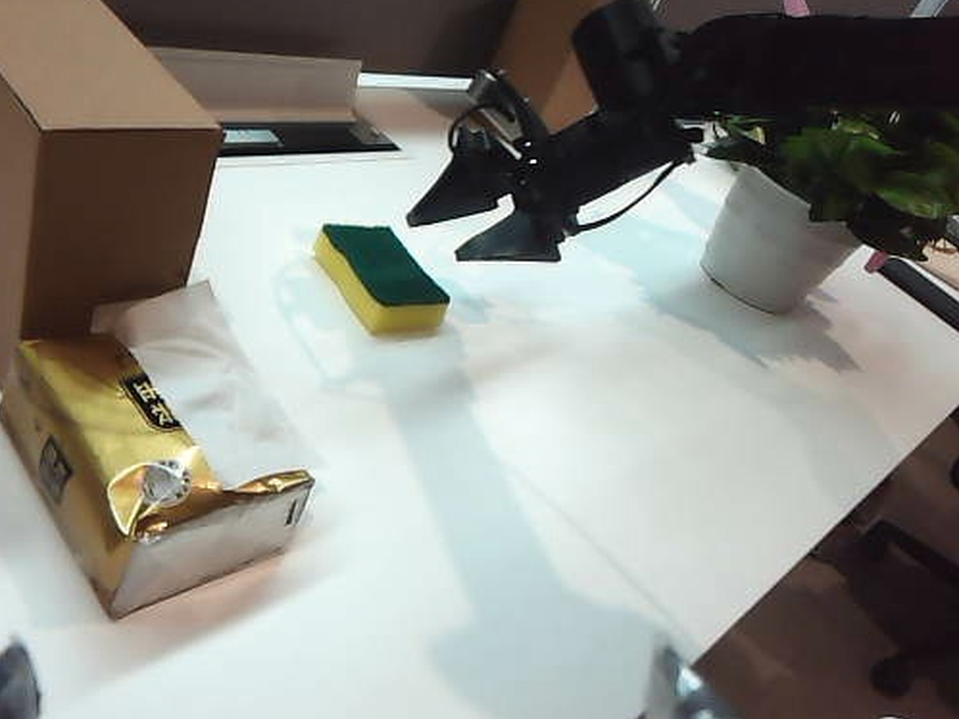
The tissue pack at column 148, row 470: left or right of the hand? Left for the tissue pack at column 148, row 470.
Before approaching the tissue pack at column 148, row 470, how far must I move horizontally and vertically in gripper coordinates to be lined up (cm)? Go 11.9 centimetres left and 17.1 centimetres down.
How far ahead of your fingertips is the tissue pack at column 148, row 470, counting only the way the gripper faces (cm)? About 25.3 centimetres, forward only.
